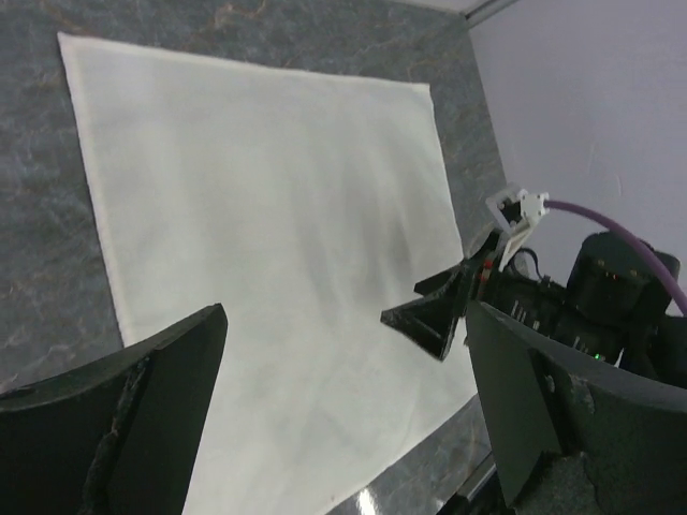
Q1. Operator question: is the off-white napkin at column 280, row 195 on the right of the gripper?
A: No
B: Yes
A1. A

Q2. How much approach distance remains between the fingertips and the off-white napkin?
A: 26.1 cm
B: 38.0 cm
A2. A

